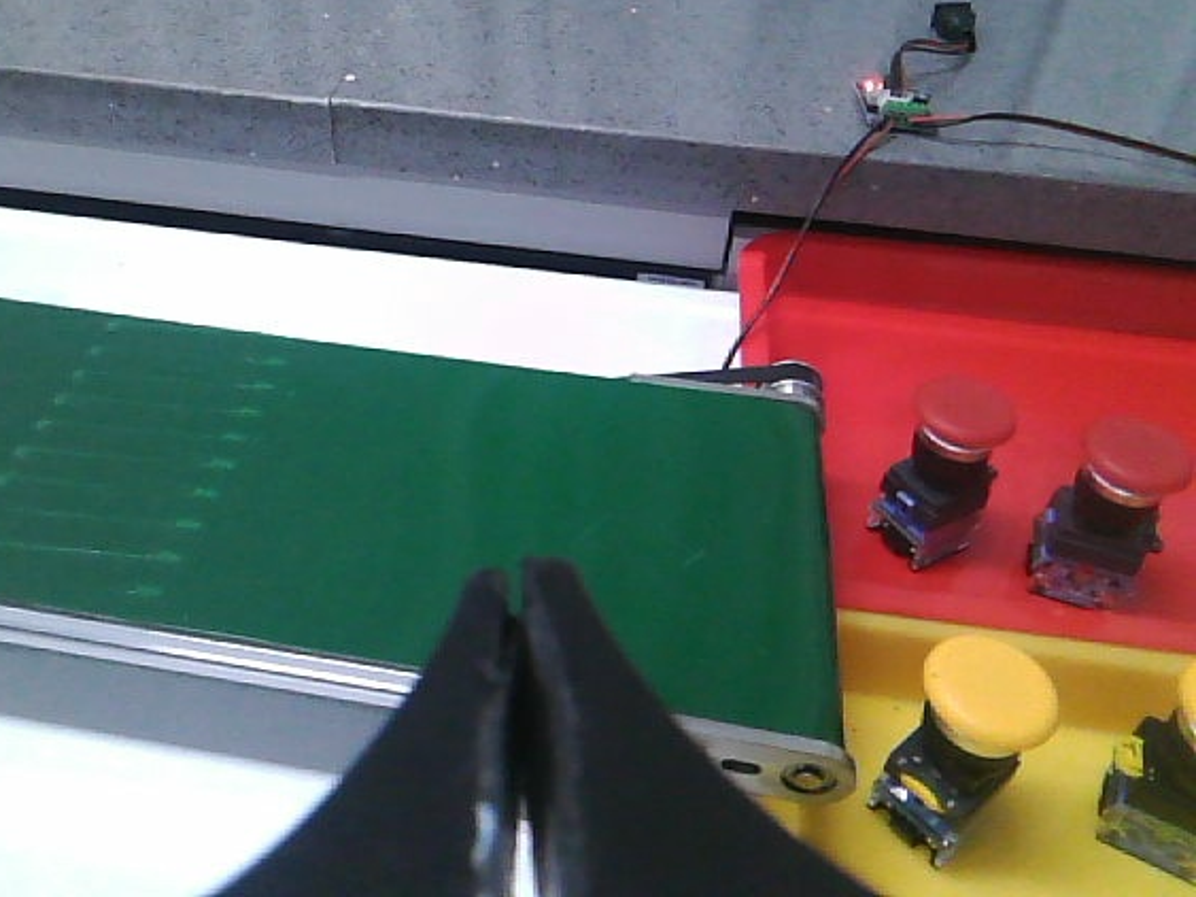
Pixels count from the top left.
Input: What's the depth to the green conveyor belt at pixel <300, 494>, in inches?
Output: Depth: 14.7 in.
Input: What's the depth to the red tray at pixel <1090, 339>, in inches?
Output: Depth: 22.1 in.
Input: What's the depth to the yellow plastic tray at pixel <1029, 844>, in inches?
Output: Depth: 13.9 in.
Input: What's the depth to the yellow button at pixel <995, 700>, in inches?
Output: Depth: 12.1 in.
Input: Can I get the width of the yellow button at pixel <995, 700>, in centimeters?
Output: About 3.7 cm, judging by the image.
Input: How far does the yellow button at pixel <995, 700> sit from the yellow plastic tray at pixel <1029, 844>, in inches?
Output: approx 3.3 in
